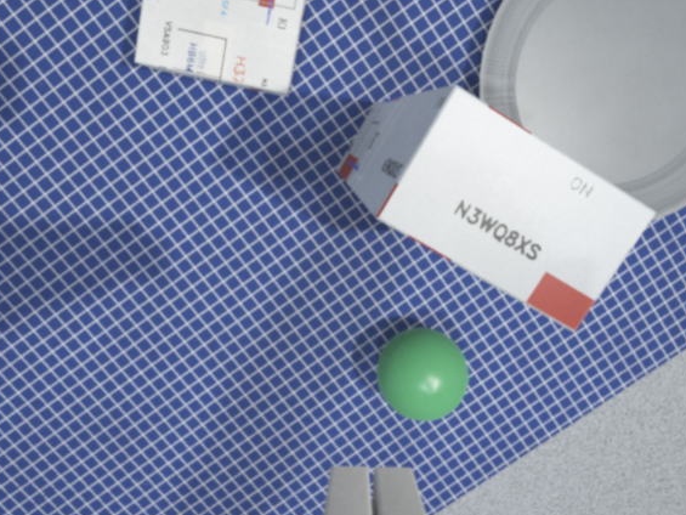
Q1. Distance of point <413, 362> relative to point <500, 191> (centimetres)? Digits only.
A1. 17.6

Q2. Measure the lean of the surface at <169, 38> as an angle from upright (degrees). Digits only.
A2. 90

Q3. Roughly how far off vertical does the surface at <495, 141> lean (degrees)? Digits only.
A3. 90

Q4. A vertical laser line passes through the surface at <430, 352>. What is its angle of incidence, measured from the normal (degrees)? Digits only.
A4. 51

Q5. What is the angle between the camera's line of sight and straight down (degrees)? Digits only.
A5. 15

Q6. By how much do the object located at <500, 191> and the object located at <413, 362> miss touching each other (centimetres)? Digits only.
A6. 5.9

